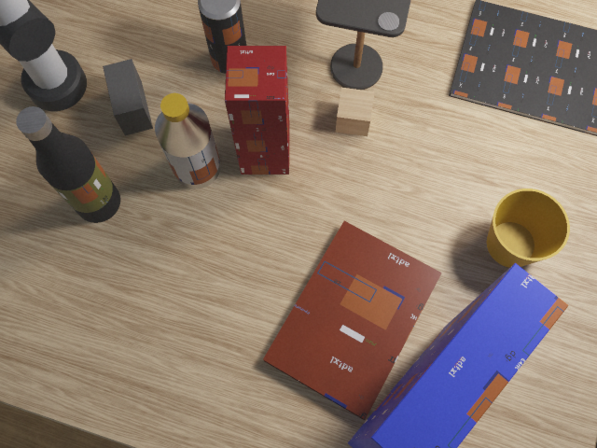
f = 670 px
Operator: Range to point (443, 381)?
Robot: ~52.7cm
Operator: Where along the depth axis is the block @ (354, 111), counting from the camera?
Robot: ~88.1cm
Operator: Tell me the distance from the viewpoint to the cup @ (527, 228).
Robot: ~86.7cm
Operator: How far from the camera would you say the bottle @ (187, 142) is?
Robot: ~77.7cm
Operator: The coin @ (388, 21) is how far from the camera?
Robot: ~77.4cm
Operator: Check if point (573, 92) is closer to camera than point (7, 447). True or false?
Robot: true
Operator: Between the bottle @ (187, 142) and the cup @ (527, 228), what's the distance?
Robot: ~44.5cm
